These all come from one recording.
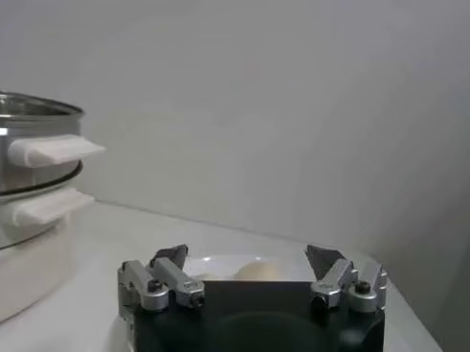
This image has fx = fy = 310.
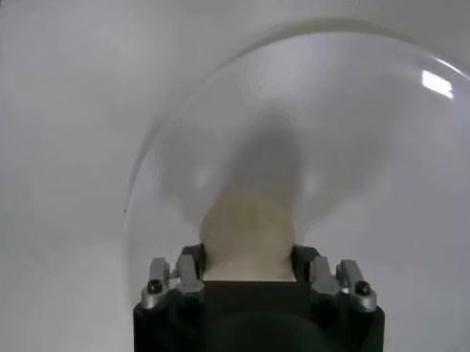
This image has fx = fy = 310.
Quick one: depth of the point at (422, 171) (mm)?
From the look of it, the point at (422, 171) is 246 millimetres from the camera.

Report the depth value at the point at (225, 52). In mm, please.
The point at (225, 52) appears at a camera distance of 250 millimetres.

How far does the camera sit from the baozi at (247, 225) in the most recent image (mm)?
Measured from the camera, the baozi at (247, 225) in the most recent image is 229 millimetres away.

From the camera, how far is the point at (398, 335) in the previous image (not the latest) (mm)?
The point at (398, 335) in the previous image (not the latest) is at a depth of 418 millimetres.

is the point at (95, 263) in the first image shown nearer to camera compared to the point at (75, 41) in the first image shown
yes

